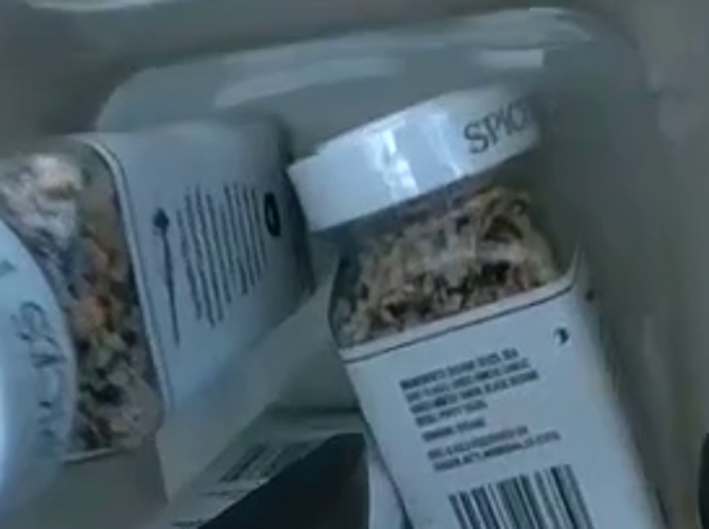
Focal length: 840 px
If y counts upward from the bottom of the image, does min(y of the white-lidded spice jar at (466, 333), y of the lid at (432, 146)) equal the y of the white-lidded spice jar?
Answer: yes
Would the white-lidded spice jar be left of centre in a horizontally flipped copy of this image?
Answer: yes
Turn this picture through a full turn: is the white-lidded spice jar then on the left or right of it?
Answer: right
